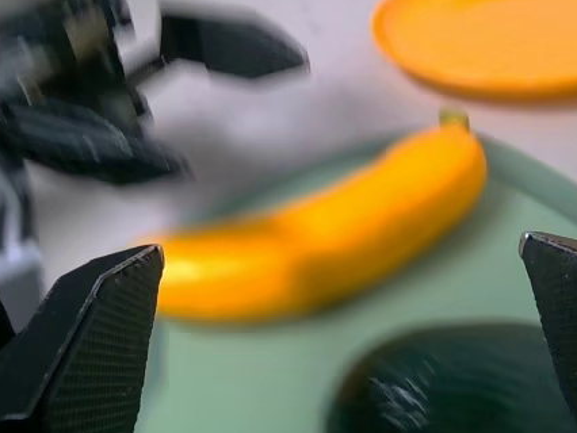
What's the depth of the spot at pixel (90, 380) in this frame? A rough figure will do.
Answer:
7 cm
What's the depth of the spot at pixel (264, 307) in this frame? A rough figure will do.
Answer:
20 cm
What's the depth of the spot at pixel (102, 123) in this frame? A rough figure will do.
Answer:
17 cm
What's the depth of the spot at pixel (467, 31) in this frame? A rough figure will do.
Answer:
35 cm
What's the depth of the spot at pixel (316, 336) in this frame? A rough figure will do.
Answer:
20 cm
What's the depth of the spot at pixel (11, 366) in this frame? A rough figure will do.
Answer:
6 cm
